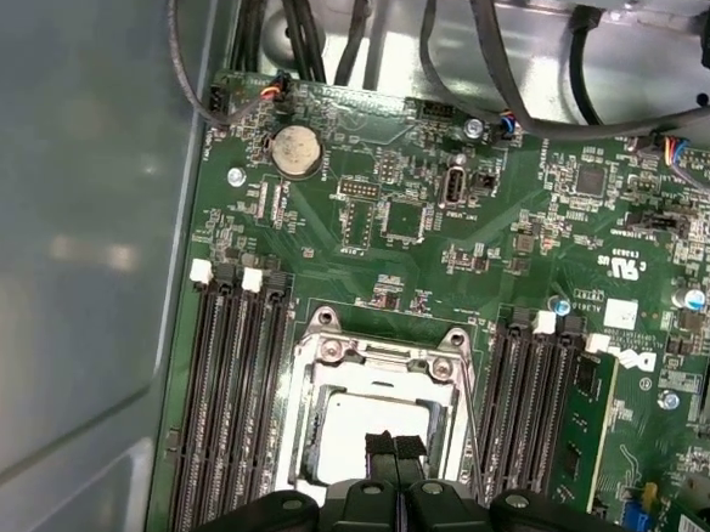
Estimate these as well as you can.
- how far is it the spot at pixel (3, 502) to the spot at pixel (336, 141)
1) 29.2 cm 2) 15.9 cm 3) 8.7 cm 4) 53.5 cm
- 2
- From where this photo was taken, how far away is the spot at pixel (339, 282)?
1) 20.3 cm 2) 11.5 cm
- 1
- Depth-wise, the spot at pixel (336, 141) or the spot at pixel (3, 502): which comes first?
1) the spot at pixel (3, 502) 2) the spot at pixel (336, 141)
- 1
- How far off is the spot at pixel (322, 58) from whoever took this picture?
1) 6.2 cm 2) 11.5 cm 3) 21.3 cm 4) 3.4 cm
- 3
- nearer the camera? the spot at pixel (20, 425) or the spot at pixel (180, 174)
1) the spot at pixel (180, 174) 2) the spot at pixel (20, 425)
- 2
- Checking: how far is the spot at pixel (322, 58) from the spot at pixel (339, 282)?
1) 10.0 cm 2) 16.0 cm
- 1
- Is the spot at pixel (420, 185) at less than 10 cm from the camera?
1) Yes 2) No
- 2
